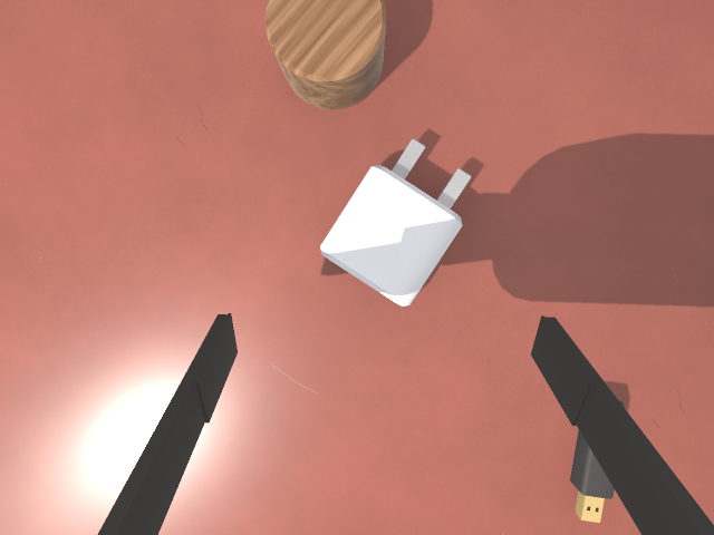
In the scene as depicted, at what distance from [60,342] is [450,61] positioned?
0.214 metres

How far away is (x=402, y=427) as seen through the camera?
177 mm

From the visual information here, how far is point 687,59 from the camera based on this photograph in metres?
0.165

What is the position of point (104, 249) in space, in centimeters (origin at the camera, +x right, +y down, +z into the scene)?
(-11.4, -0.8, 17.7)

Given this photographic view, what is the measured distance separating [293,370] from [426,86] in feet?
0.451

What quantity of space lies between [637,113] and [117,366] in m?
0.254

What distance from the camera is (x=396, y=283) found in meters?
0.153

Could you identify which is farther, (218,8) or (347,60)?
(218,8)

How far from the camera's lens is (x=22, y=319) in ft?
0.589

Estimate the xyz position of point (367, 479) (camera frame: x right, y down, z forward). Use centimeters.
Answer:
(0.5, 9.6, 17.8)

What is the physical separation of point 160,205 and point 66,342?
0.252ft

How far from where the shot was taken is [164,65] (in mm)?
172

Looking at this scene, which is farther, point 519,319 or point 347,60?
point 519,319

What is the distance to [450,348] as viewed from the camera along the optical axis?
0.572ft

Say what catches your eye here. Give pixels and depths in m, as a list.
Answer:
- plug (395, 229): 0.152 m
- cylinder (328, 48): 0.138 m

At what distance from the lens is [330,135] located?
6.73 inches

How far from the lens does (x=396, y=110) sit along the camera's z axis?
170 mm
